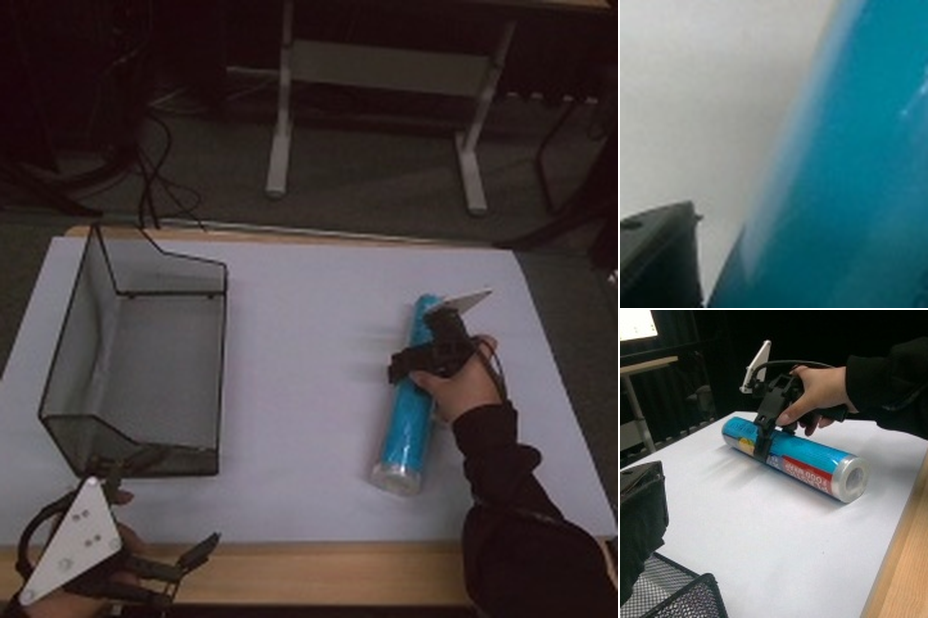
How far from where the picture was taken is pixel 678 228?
9.2 cm

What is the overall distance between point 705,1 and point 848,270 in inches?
3.50

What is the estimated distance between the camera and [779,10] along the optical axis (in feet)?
0.426

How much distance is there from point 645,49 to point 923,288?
9.8 centimetres

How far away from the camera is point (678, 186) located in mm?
136

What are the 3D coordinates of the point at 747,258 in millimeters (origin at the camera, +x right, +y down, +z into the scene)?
(-3, 11, 70)

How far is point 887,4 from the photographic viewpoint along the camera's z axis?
61 mm

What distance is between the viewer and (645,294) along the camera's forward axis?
0.080 metres

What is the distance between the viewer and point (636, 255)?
83 millimetres

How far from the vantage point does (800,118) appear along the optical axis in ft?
0.223

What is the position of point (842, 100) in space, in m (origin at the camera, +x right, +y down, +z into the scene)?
(0.007, -0.005, 0.062)

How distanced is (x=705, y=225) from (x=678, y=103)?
0.083ft

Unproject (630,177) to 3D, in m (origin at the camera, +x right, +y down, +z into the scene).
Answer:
(-0.029, 0.005, 0.140)

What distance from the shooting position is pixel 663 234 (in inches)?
3.50

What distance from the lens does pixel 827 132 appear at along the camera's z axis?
0.206 ft
